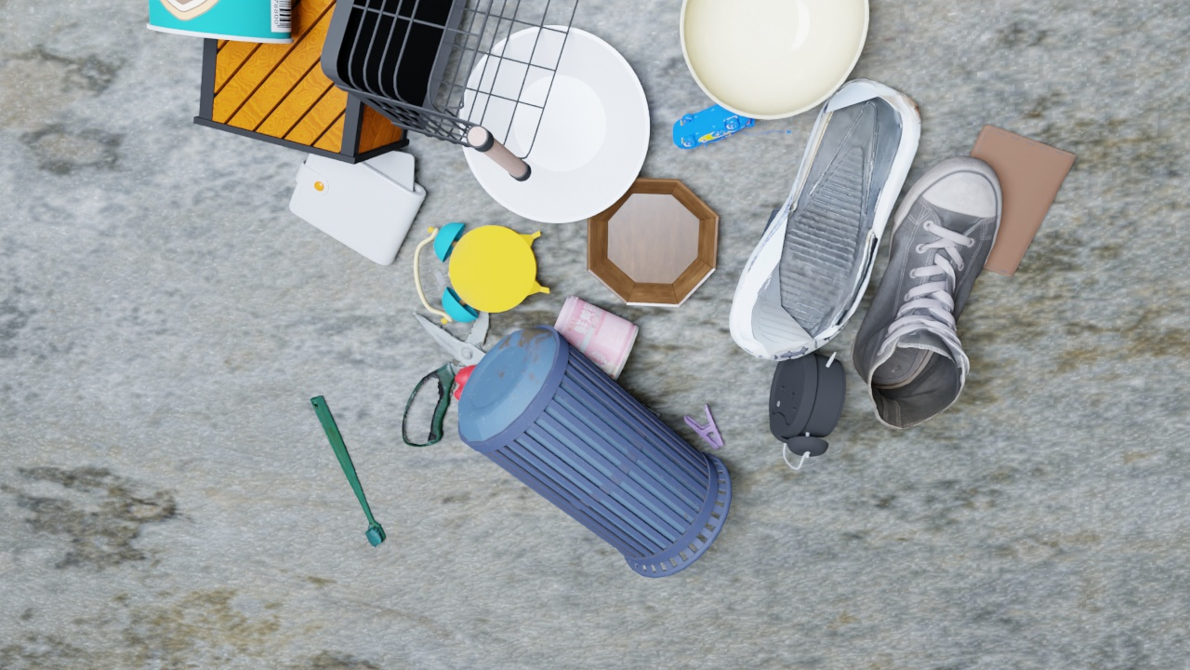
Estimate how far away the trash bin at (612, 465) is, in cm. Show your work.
Opposite edges: (479, 362), (710, 545)
True size ≈ 27.6 cm
Size in pixels = √((710 - 479)² + (545 - 362)²) = 295 px
Focal length ≈ 850 px
Distance = focal length × true size / size in pixels = 850 × 27.6 / 295 = 79.5 cm
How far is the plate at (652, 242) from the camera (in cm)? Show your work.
Opposite edges: (587, 242), (718, 242)
True size ≈ 12.6 cm
Size in pixels = 718 - 587 = 131 px
Distance = focal length × true size / size in pixels = 850 × 12.6 / 131 = 81.8 cm
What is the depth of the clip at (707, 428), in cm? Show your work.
Opposite edges: (704, 405), (721, 447)
True size ≈ 4.7 cm
Size in pixels = √((721 - 704)² + (447 - 405)²) = 45 px
Distance = focal length × true size / size in pixels = 850 × 4.7 / 45 = 88.8 cm
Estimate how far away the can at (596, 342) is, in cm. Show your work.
Opposite edges: (556, 320), (630, 354)
True size ≈ 8.0 cm
Size in pixels = √((630 - 556)² + (354 - 320)²) = 81 px
Distance = focal length × true size / size in pixels = 850 × 8.0 / 81 = 84.0 cm
